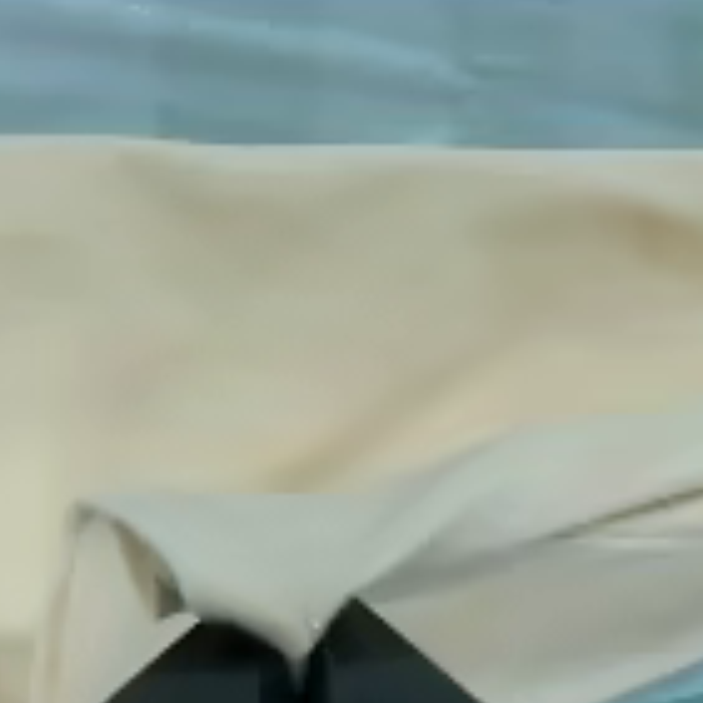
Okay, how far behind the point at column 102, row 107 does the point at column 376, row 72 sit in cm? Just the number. 3.9
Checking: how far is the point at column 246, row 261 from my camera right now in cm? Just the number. 26.1
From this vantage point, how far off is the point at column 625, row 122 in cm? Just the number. 33.2
